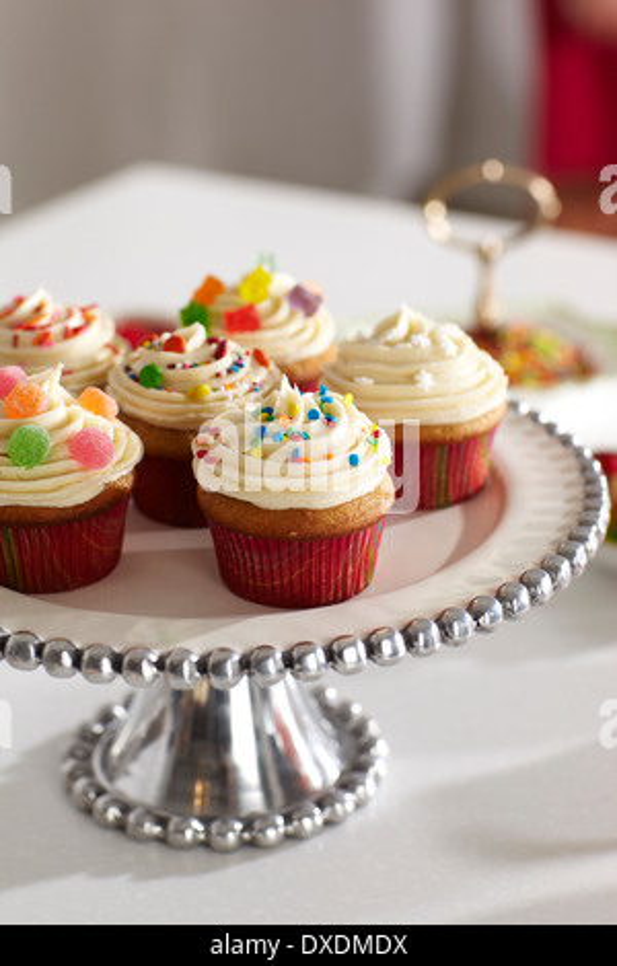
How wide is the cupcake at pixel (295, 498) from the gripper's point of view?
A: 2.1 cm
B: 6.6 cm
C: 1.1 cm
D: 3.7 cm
B

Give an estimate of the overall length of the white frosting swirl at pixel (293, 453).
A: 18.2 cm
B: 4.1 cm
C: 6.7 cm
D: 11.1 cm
C

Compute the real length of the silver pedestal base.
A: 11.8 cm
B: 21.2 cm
A

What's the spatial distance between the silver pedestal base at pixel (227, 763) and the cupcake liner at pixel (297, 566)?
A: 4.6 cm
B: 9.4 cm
B

